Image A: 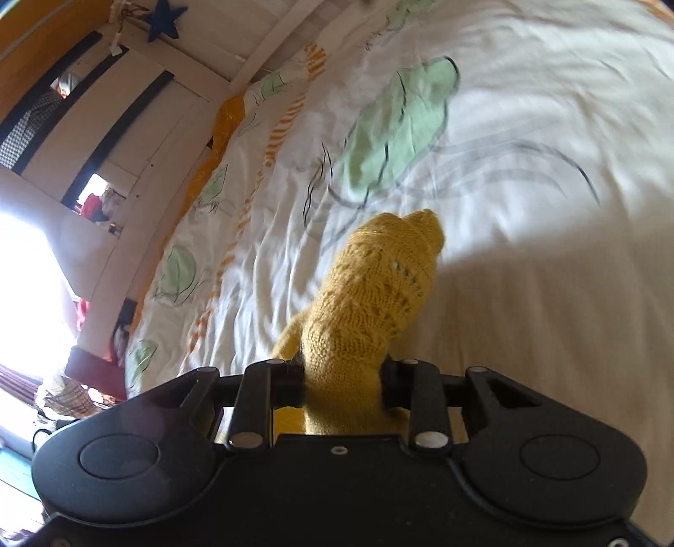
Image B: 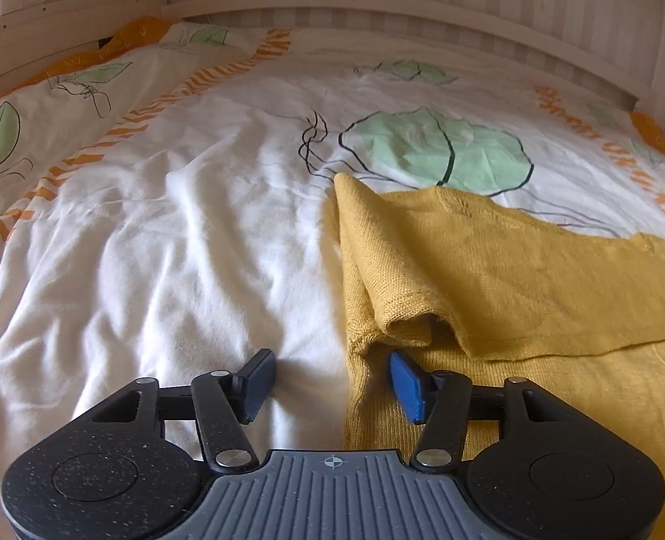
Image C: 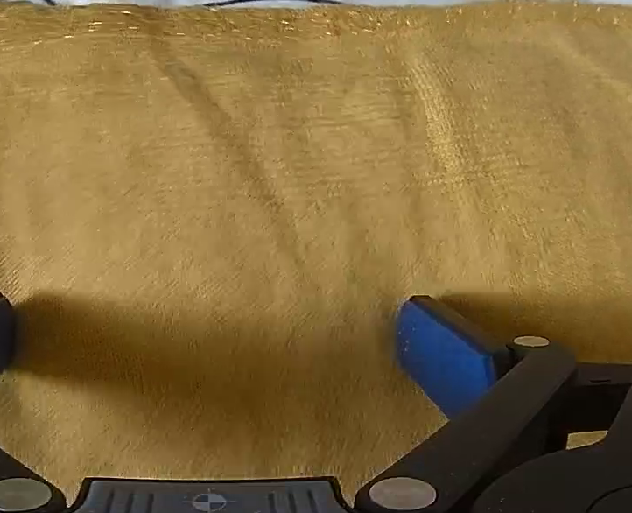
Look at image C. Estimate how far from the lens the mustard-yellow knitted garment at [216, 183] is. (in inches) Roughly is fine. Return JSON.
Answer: {"value_in": 6}
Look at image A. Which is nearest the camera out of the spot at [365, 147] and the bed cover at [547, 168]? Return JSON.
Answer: {"value": "bed cover at [547, 168]"}
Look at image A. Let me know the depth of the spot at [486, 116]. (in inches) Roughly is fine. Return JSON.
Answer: {"value_in": 9}
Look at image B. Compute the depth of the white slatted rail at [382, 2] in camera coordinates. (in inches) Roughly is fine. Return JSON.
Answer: {"value_in": 31}
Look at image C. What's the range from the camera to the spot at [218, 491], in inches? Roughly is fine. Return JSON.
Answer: {"value_in": 3}
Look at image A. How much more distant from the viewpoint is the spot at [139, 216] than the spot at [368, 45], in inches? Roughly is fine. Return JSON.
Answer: {"value_in": 11}
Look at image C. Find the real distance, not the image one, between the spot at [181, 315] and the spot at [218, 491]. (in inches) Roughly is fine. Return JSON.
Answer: {"value_in": 3}
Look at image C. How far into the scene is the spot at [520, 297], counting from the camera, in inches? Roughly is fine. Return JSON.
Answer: {"value_in": 6}
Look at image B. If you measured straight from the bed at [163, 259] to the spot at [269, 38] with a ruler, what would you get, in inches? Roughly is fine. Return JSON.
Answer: {"value_in": 38}
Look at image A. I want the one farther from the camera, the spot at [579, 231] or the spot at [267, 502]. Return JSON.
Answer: {"value": "spot at [579, 231]"}
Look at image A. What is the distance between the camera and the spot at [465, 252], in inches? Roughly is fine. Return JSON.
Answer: {"value_in": 8}
